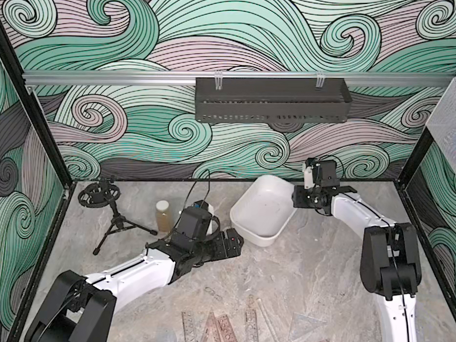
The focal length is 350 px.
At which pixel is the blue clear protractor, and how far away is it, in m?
(165, 341), 0.883 m
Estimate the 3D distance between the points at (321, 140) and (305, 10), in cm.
42.2
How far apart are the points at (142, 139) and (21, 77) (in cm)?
37.2
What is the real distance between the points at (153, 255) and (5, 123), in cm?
61.4
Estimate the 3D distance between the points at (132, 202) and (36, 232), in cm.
30.2
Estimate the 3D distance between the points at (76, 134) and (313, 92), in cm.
74.6
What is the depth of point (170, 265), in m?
0.642
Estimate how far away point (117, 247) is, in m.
1.062
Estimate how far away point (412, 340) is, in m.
0.658
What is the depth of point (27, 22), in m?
0.875
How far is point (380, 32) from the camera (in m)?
0.897
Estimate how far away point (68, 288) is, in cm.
48.9
